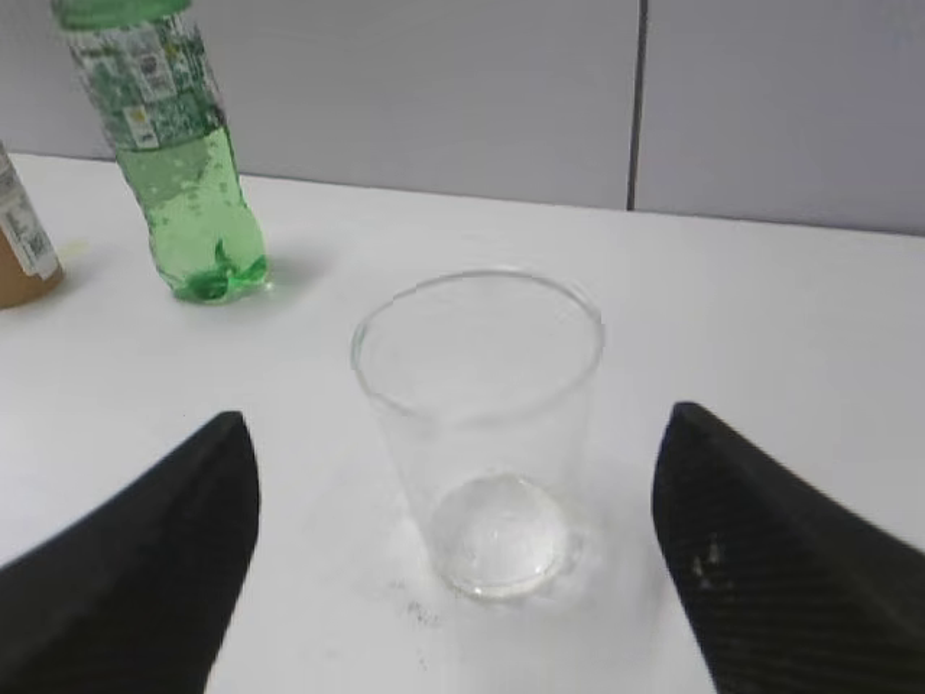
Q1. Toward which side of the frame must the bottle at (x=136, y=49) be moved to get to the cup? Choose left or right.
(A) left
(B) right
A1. (B)

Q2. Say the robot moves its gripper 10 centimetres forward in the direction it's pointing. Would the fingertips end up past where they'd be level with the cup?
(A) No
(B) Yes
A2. (A)

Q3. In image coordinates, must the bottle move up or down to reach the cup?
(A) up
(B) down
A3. (B)

